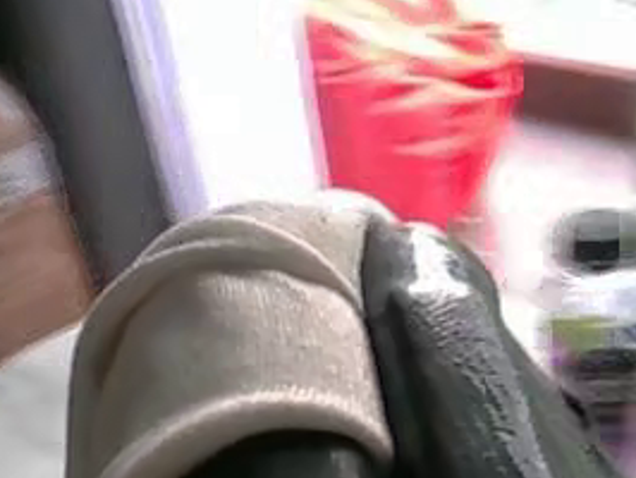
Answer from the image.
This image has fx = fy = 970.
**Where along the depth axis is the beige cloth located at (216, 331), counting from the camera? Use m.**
0.069 m

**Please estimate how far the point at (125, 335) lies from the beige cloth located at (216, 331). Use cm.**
1.1 cm

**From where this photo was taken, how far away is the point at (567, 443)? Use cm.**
6.3 cm

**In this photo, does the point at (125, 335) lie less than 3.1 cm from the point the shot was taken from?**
Nope

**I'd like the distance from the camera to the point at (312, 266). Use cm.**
7.8 cm

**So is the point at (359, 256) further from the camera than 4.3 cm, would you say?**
Yep

